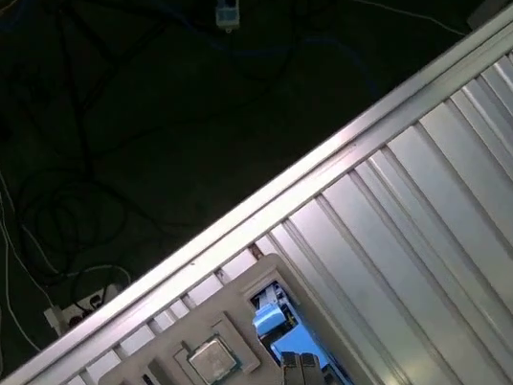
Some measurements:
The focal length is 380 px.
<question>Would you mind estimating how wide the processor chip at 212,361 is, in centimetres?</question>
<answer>About 3.3 cm</answer>
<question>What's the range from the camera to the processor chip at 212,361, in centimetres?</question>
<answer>About 33.7 cm</answer>
